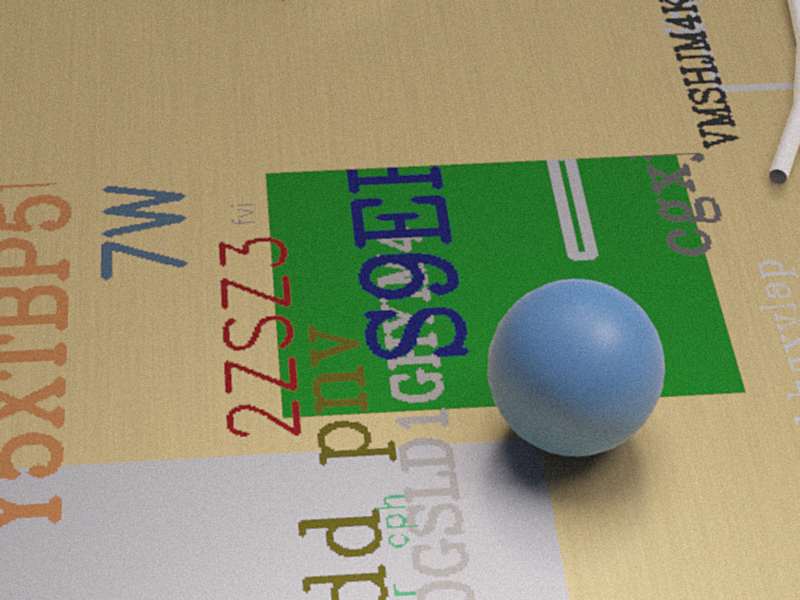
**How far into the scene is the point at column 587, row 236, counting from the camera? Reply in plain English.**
That's 60.9 cm.

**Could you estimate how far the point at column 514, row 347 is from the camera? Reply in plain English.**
It's about 52.5 cm away.

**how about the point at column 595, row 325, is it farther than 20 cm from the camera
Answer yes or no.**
Yes.

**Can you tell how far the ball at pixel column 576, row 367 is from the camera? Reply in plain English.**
That's 51.8 cm.

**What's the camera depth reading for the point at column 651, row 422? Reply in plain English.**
It's 55.6 cm away.

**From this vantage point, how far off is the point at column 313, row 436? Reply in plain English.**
Looks like 55.1 cm.

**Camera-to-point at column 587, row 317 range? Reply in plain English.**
Looks like 52.2 cm.

